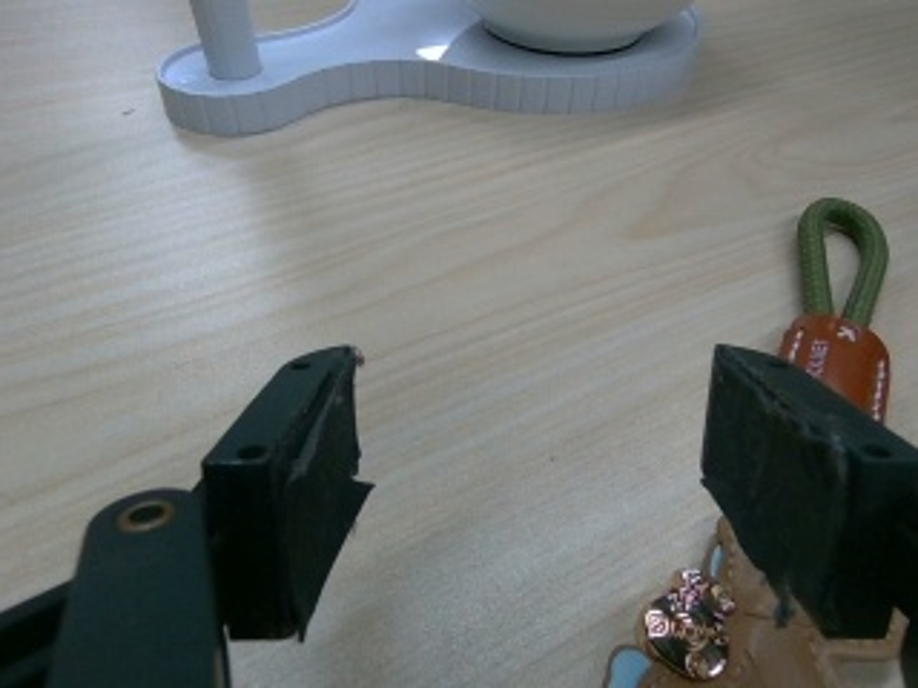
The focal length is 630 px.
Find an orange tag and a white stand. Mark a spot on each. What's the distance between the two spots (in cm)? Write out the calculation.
Orange tag: pixel (833, 348), depth: about 14.9 cm
White stand: pixel (394, 50), depth: about 25.7 cm
Gap in the image plane: about 17.2 cm
Depth gap = 25.7 - 14.9 = 10.8 cm
Distance = sqrt(gap in the image plane^2 + depth gap^2) = sqrt(17.2^2 + 10.8^2) = 20.3 cm
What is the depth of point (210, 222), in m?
0.193
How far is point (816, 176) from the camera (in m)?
0.229
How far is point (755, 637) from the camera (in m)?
0.108
